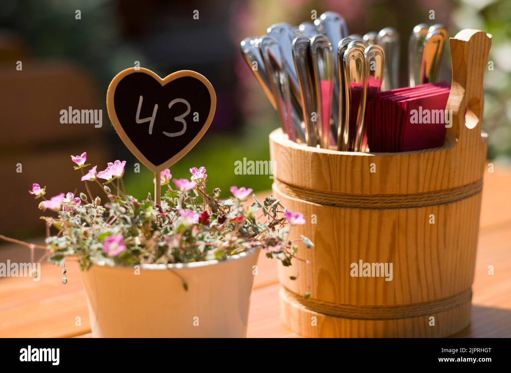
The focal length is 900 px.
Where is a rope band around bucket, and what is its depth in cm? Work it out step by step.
Pixel: (381, 199)
Edges: (273, 185), (478, 192)
Size in pixels = √((478 − 273)² + (192 − 185)²) = 205 px
Physical size ≈ 14.0 cm
Distance from the camera = focal length × physical size ÷ size in pixels = 900 × 14.0 ÷ 205 = 61.5 cm
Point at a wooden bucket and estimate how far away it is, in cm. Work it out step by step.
Pixel: (390, 224)
Edges: (323, 336), (489, 37)
Size in pixels = √((489 − 323)² + (336 − 37)²) = 342 px
Physical size ≈ 23.8 cm
Distance from the camera = focal length × physical size ÷ size in pixels = 900 × 23.8 ÷ 342 = 62.6 cm
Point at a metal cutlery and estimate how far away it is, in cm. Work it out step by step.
Pixel: (333, 35)
Edges: (331, 12), (335, 140)
Size in pixels = √((335 − 331)² + (140 − 12)²) = 128 px
Physical size ≈ 10.1 cm
Distance from the camera = focal length × physical size ÷ size in pixels = 900 × 10.1 ÷ 128 = 71.0 cm
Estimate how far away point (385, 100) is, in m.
0.61
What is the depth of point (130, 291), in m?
0.55
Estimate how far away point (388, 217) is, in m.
0.61
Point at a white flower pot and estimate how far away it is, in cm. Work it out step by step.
Pixel: (170, 299)
Edges: (89, 304), (250, 291)
Size in pixels = √((250 − 89)² + (304 − 291)²) = 162 px
Physical size ≈ 9.9 cm
Distance from the camera = focal length × physical size ÷ size in pixels = 900 × 9.9 ÷ 162 = 55.0 cm
